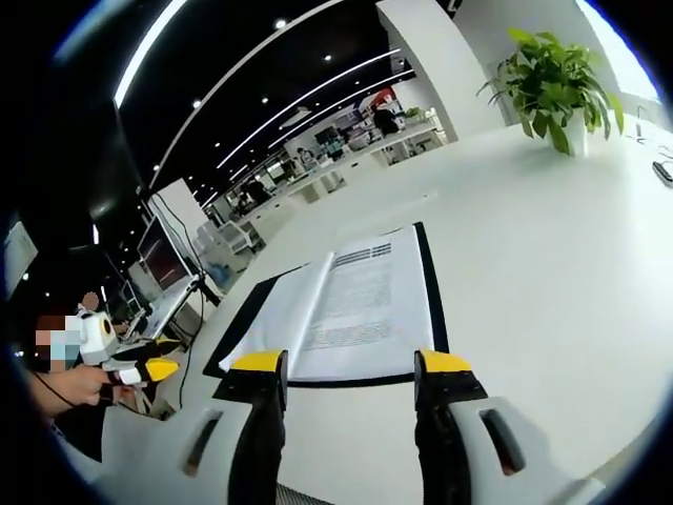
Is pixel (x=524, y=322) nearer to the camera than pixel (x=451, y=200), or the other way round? pixel (x=524, y=322)
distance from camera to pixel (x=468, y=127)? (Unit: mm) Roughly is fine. 2041 mm
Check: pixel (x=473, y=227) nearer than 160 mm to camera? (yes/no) no
